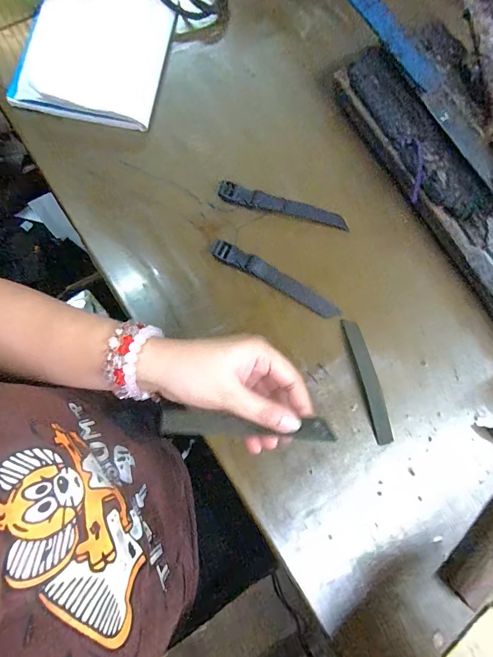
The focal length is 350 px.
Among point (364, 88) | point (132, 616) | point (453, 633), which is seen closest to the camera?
point (132, 616)

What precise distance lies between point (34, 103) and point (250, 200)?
0.260 meters

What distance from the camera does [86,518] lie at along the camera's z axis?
21.8 centimetres

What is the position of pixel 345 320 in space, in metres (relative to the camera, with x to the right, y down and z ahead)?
(0.106, -0.009, 0.372)

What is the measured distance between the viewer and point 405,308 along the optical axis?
15.02 inches

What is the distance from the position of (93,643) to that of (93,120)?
459 mm

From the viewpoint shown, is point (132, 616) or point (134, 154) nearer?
point (132, 616)

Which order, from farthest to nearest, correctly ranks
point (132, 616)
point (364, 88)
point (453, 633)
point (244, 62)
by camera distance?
point (244, 62) > point (364, 88) > point (453, 633) > point (132, 616)

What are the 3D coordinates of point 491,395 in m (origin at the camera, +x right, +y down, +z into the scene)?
(0.256, 0.070, 0.363)

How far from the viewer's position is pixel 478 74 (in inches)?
14.56

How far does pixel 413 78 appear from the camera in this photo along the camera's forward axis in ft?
1.237

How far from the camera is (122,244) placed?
0.383 meters

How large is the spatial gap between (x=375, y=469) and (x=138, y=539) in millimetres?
227

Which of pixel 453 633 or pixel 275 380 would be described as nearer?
pixel 275 380

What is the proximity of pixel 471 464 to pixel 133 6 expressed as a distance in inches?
25.01

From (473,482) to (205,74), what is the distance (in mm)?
543

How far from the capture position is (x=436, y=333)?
1.230 feet

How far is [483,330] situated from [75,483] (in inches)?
15.83

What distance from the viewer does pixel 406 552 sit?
0.330 m

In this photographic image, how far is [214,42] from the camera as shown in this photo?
0.429m

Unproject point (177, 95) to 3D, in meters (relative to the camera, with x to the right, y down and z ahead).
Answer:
(-0.081, -0.275, 0.408)

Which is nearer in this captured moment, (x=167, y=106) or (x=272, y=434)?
(x=272, y=434)

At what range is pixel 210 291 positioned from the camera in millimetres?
371
